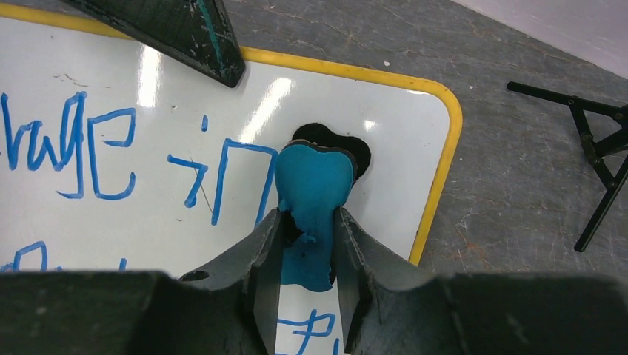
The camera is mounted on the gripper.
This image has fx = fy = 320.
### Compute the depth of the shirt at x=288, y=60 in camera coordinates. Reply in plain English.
The camera can't see the shirt from here.

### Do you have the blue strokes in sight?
Yes

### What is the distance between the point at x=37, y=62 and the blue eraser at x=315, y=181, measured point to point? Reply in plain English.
A straight line from the point at x=37, y=62 to the blue eraser at x=315, y=181 would be 14.2 cm long.

